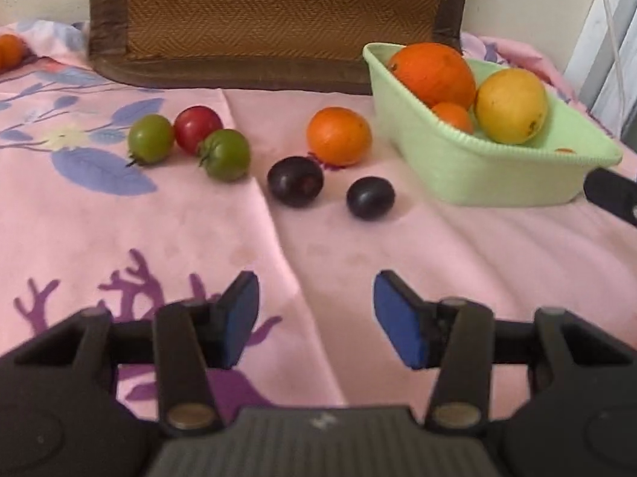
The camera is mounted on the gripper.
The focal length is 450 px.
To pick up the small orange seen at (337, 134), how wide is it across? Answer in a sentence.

Side to side, the width of the small orange seen at (337, 134) is about 39 mm.

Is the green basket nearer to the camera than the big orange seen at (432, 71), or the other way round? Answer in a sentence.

From the camera's viewpoint, the closer of the big orange seen at (432, 71) and the green basket is the green basket.

